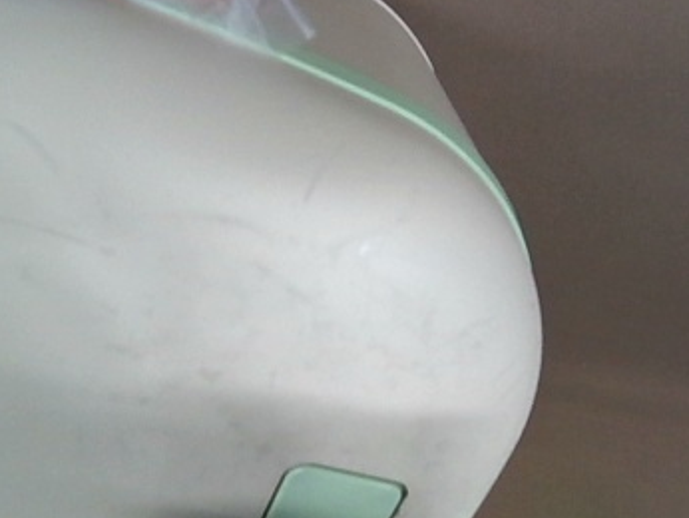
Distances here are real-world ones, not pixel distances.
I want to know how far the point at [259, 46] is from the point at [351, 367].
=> ~5.6 cm
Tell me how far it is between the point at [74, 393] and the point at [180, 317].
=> Straight line: 2.4 cm.
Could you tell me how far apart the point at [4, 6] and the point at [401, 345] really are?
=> approx 8.0 cm
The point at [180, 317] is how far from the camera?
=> About 12.5 cm.
